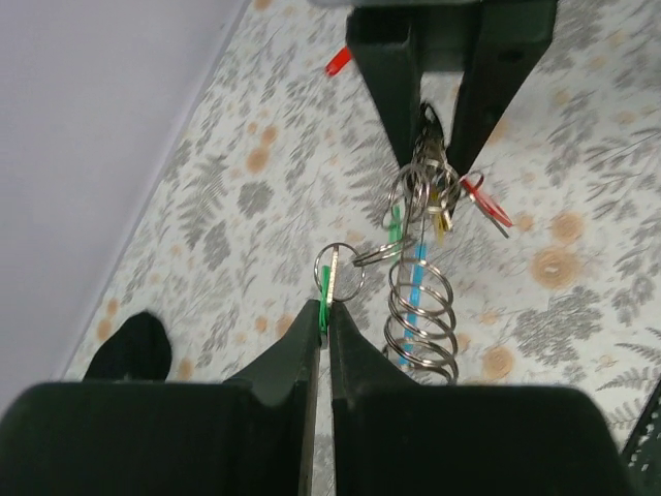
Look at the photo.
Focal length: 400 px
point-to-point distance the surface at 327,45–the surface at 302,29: 65 mm
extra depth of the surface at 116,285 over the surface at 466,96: 526 mm
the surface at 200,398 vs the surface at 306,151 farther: the surface at 306,151
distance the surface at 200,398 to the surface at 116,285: 738 mm
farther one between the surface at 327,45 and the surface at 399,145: the surface at 327,45
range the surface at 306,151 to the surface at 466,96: 421 mm
